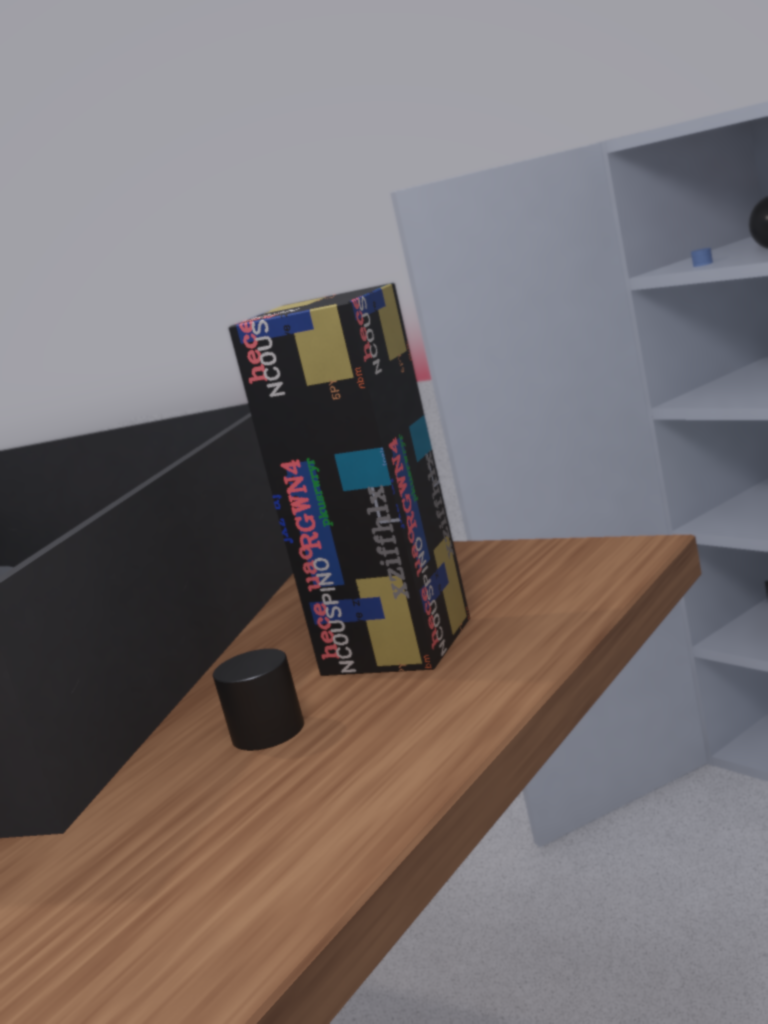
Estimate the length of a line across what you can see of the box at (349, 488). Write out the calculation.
True size ≈ 9.3 cm
Opposite edges: (275, 506), (436, 469)
Size in the image = √((436 - 275)² + (506 - 469)²) = 165 px
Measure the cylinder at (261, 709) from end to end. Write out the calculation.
True size ≈ 5.1 cm
Opposite edges: (245, 652), (272, 746)
Size in the image = √((272 - 245)² + (746 - 652)²) = 98 px
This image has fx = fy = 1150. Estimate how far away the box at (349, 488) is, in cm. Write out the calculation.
Distance from the camera = focal length · true size / size in the image = 1150 · 9.3 / 165 = 64.8 cm
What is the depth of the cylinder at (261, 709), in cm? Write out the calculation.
Distance from the camera = focal length · true size / size in the image = 1150 · 5.1 / 98 = 59.8 cm
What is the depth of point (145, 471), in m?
0.910
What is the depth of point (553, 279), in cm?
146.9
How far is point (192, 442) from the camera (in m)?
0.892
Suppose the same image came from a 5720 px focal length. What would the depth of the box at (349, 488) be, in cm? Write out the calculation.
Distance from the camera = focal length · true size / size in the image = 5720 · 9.3 / 165 = 322.4 cm
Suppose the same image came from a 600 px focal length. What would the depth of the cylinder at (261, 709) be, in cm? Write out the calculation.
Distance from the camera = focal length · true size / size in the image = 600 · 5.1 / 98 = 31.2 cm
